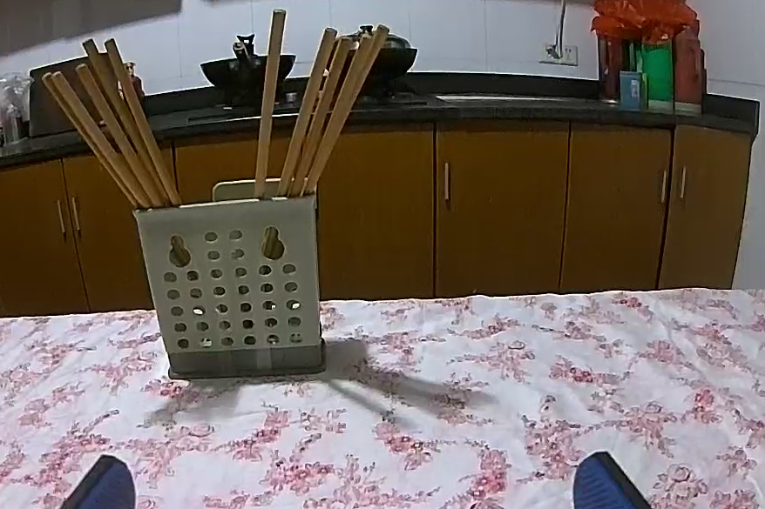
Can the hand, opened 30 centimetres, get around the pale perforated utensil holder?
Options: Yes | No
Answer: Yes
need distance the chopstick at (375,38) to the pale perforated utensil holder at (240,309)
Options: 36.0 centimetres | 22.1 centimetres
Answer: 22.1 centimetres
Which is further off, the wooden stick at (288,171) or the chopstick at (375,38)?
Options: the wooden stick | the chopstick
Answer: the wooden stick
